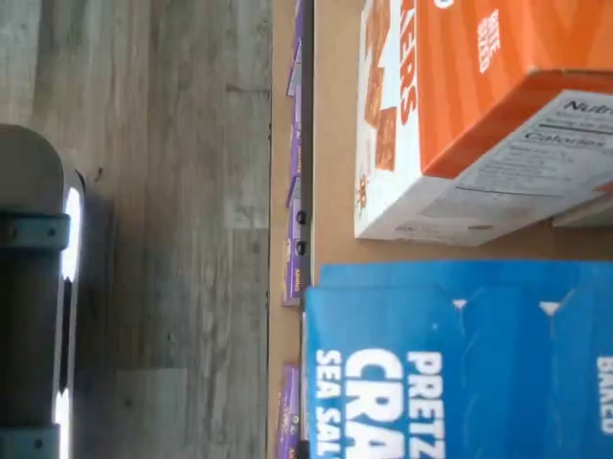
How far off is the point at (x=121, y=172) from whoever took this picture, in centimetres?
104.1 cm
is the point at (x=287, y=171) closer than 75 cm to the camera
no
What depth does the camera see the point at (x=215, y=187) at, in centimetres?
105.7 cm
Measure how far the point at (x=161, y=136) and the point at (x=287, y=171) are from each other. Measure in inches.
9.9 in
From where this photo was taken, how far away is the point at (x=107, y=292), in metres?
1.003 m
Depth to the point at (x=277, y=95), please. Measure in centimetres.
104.0 cm
